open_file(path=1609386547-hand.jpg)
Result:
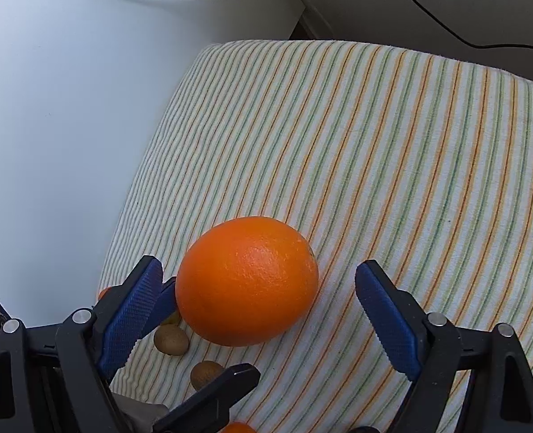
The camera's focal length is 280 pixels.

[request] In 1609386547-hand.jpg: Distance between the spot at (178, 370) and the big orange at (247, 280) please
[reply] 0.139 meters.
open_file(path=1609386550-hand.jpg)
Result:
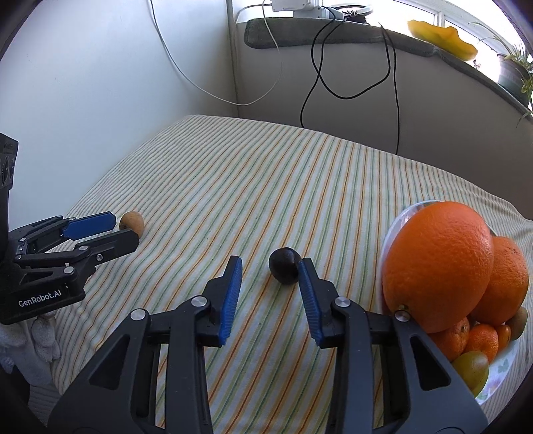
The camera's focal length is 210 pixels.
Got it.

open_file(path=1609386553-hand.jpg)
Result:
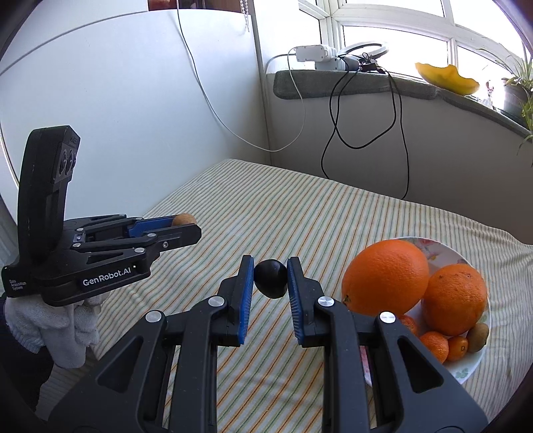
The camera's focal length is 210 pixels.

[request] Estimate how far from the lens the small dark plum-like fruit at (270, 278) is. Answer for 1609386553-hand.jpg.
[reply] 0.115 meters.
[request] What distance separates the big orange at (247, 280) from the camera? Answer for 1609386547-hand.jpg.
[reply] 0.107 meters.
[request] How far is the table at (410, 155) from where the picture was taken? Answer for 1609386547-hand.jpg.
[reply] 0.125 meters.
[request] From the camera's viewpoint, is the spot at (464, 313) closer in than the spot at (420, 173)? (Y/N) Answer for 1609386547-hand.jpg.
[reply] Y.
